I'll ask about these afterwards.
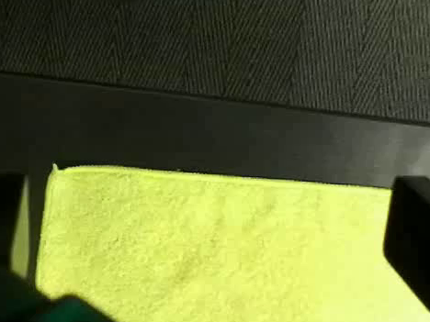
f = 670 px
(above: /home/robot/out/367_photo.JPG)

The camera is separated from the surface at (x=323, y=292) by five hundred sixty-three millimetres.
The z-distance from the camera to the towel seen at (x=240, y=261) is five hundred fifty millimetres.
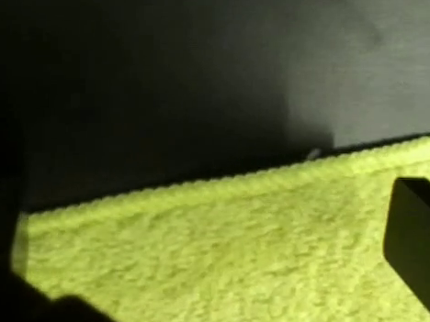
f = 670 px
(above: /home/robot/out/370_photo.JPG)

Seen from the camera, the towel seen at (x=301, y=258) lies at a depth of one hundred eighty-seven millimetres.
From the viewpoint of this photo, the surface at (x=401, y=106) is one hundred eighty-four millimetres away.
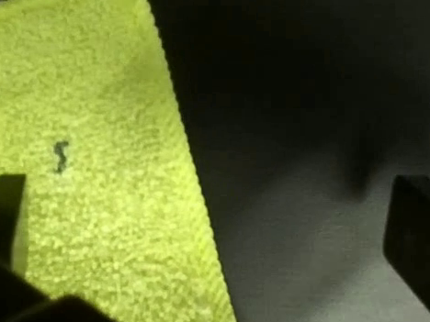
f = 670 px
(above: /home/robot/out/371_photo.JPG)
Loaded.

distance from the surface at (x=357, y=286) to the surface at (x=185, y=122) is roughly sixty-five millimetres
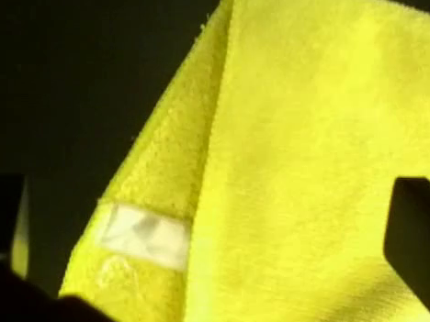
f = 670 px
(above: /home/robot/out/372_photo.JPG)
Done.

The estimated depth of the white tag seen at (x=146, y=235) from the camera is two hundred seventy-two millimetres.
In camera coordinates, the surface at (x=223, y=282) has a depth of two hundred sixty-two millimetres.
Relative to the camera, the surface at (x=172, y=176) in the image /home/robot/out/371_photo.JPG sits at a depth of one hundred eighty-nine millimetres.
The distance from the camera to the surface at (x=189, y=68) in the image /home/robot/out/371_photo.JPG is one hundred eighty-two millimetres.
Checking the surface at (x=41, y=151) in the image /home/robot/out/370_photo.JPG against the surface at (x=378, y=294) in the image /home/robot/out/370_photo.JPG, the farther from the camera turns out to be the surface at (x=378, y=294) in the image /home/robot/out/370_photo.JPG.
